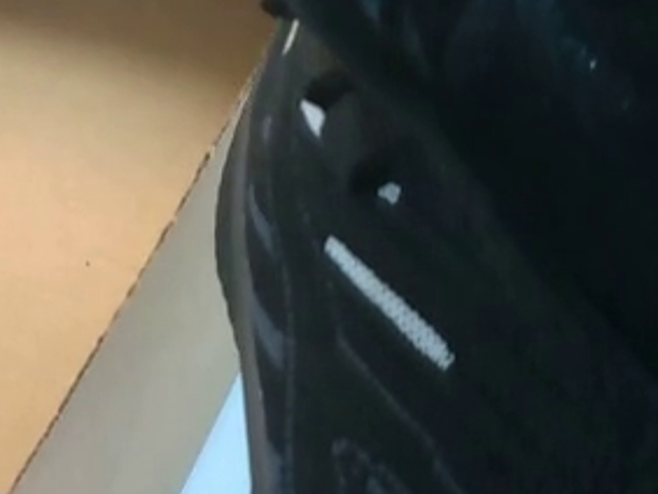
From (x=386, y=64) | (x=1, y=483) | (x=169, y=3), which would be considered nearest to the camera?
(x=386, y=64)

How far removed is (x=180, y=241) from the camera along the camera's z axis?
1.014 ft

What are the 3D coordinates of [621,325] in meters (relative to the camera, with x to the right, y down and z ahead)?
(0.028, 0.008, 0.139)

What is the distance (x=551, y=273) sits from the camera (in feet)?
0.455

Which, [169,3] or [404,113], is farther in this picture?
[169,3]

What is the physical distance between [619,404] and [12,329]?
323 mm

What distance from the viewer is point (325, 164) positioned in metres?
0.146

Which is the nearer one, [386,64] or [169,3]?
[386,64]

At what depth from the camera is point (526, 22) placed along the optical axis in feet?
0.410

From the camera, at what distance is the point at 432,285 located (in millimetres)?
141

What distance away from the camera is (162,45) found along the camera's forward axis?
0.496m

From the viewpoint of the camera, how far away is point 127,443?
0.327m

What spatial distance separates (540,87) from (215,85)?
363 millimetres

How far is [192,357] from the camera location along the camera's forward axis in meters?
0.357

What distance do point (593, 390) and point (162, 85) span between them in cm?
36.9

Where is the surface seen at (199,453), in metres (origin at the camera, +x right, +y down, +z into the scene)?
(-0.038, 0.060, 0.409)

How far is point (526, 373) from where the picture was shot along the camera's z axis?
13.5cm

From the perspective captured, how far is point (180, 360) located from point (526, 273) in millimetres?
218

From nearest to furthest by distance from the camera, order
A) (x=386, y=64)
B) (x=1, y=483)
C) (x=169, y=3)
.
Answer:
(x=386, y=64) → (x=1, y=483) → (x=169, y=3)

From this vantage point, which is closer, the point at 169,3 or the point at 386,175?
the point at 386,175

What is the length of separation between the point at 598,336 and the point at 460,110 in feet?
0.083

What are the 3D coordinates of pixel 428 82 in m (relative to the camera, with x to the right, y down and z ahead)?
(0.009, -0.015, 0.133)

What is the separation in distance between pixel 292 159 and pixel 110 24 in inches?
14.47
